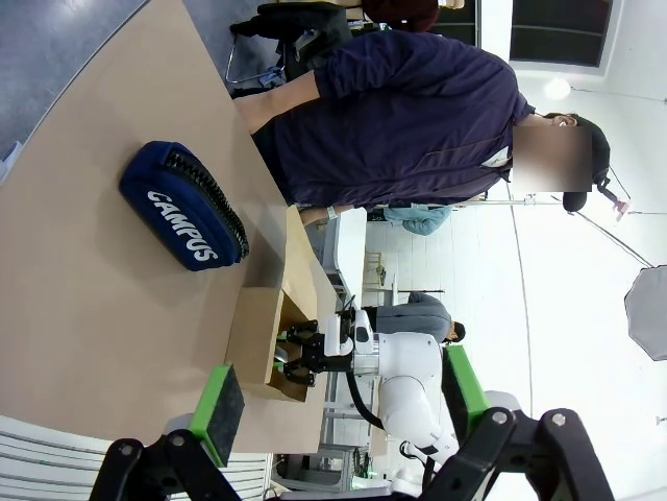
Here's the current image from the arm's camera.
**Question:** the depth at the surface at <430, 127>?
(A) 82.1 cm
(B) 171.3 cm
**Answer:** (A) 82.1 cm

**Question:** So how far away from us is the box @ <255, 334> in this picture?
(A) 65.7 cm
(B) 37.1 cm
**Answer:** (A) 65.7 cm

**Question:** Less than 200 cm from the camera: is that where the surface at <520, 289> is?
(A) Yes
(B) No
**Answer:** (B) No

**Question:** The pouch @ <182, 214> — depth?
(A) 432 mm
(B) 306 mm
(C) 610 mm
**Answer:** (A) 432 mm

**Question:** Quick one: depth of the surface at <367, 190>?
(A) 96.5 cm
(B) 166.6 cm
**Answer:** (A) 96.5 cm

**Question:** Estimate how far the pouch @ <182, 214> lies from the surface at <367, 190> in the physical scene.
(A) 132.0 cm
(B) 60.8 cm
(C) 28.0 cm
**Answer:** (B) 60.8 cm

